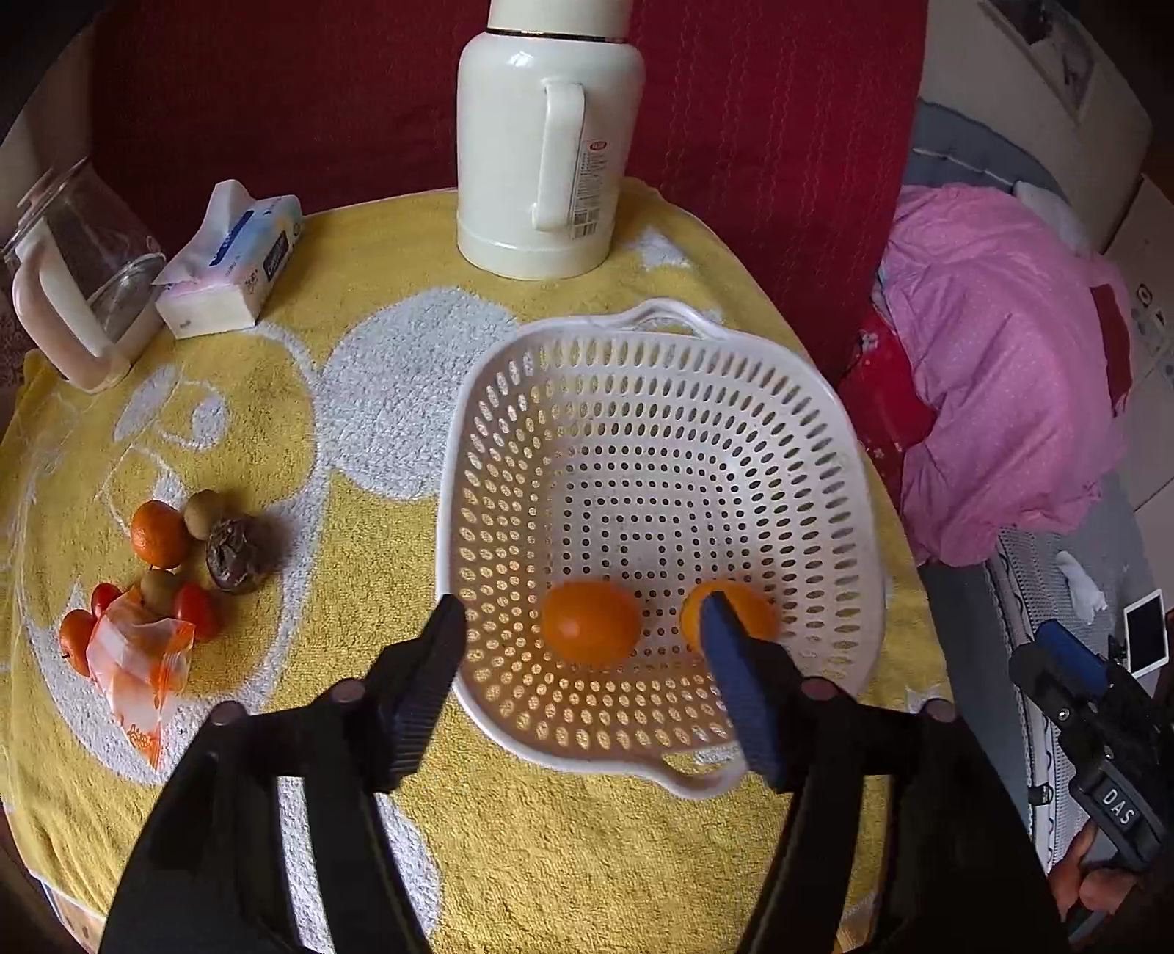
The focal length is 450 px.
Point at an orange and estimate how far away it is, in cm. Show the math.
Location: (588, 621)
Endpoints: (540, 623), (640, 623)
Apparent size = 640 - 540 = 100 px
Physical size: about 4.1 cm
Depth = focal length * physical size / apparent size = 450 * 4.1 / 100 = 18.4 cm
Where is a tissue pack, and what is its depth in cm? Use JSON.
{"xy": [218, 282], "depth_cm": 21.5}
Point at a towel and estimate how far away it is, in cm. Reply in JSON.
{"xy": [315, 415], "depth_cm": 22.7}
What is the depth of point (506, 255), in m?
0.29
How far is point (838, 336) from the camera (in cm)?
98.6
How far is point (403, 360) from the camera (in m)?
0.25
